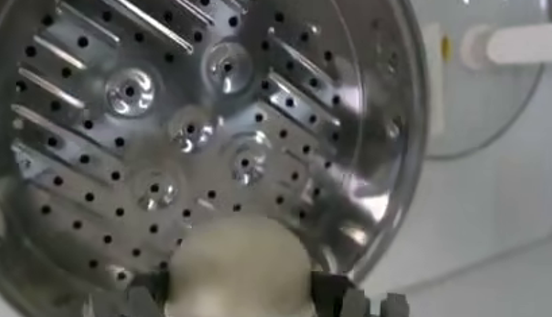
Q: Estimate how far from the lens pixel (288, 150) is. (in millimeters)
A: 351 mm.
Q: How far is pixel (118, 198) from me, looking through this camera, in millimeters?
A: 309 mm.
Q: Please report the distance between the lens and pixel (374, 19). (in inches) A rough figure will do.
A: 12 in.
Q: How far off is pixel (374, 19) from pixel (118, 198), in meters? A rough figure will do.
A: 0.22 m.
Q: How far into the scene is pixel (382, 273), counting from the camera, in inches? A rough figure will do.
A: 25 in.
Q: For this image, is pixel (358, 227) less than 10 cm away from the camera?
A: No.
